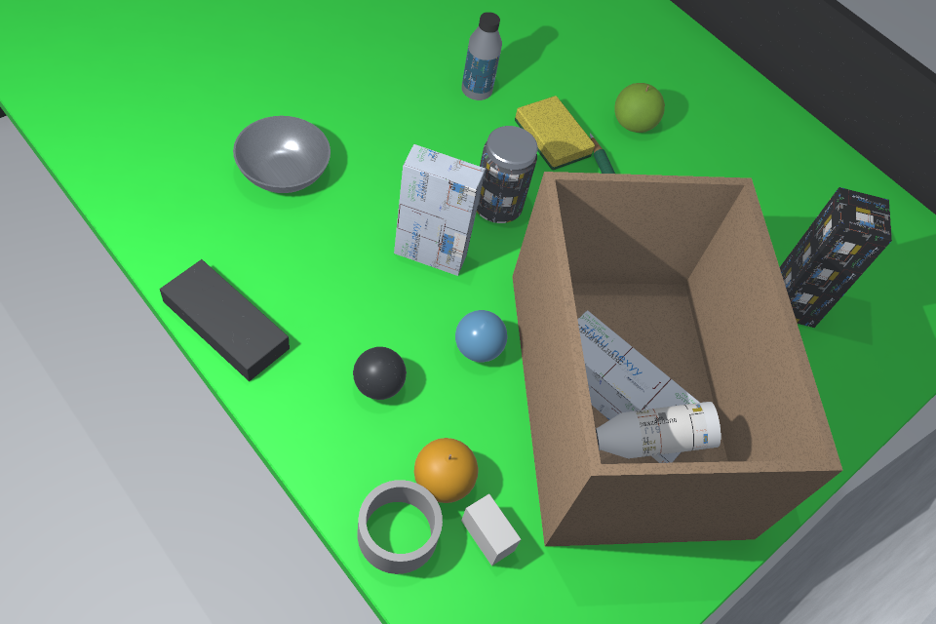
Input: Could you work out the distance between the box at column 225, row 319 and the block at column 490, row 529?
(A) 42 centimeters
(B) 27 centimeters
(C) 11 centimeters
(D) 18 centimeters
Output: A
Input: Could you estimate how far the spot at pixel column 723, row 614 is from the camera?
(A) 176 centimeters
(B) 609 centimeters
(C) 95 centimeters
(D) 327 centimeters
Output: A
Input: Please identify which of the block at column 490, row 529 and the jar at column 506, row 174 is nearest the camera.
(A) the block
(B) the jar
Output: A
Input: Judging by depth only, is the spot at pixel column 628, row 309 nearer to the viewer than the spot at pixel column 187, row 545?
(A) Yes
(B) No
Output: A
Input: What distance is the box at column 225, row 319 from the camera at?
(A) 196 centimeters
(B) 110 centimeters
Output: B
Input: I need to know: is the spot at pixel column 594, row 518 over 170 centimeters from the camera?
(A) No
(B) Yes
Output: A
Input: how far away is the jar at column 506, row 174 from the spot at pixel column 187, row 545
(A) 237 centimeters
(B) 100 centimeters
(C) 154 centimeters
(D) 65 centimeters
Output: B
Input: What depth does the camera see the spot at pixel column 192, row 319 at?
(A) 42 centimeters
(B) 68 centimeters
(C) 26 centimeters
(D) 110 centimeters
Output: D
